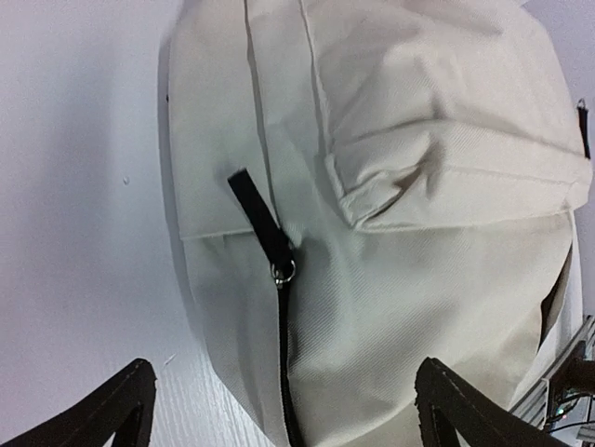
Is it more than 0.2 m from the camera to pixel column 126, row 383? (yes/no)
no
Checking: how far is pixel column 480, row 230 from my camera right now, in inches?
I'd estimate 5.8 in.
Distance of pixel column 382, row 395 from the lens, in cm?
Close to 13.1 cm.
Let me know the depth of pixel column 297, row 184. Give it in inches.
About 5.7 in from the camera.
